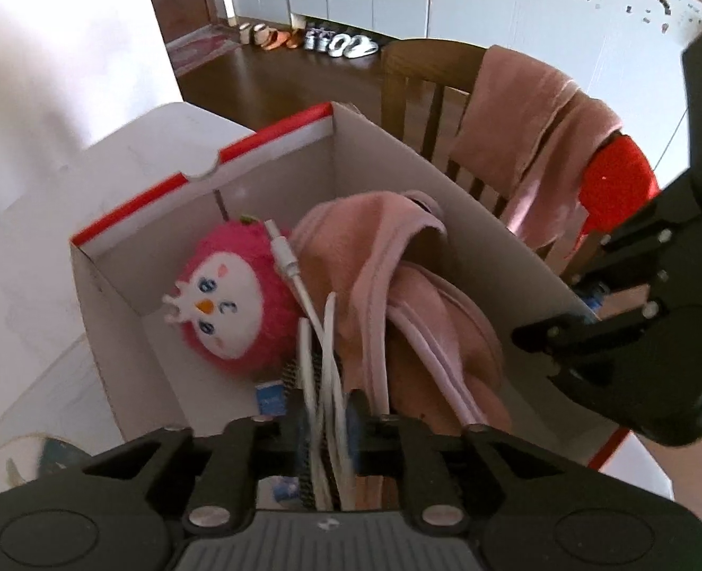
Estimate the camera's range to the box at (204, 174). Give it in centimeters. About 24.6cm from the camera.
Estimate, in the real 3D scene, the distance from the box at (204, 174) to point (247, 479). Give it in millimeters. About 225mm.
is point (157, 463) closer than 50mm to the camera No.
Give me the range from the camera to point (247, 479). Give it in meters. 0.068m, roughly.
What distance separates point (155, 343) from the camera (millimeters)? Depth: 286mm.
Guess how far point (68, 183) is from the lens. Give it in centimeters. I'd estimate 40.8cm.
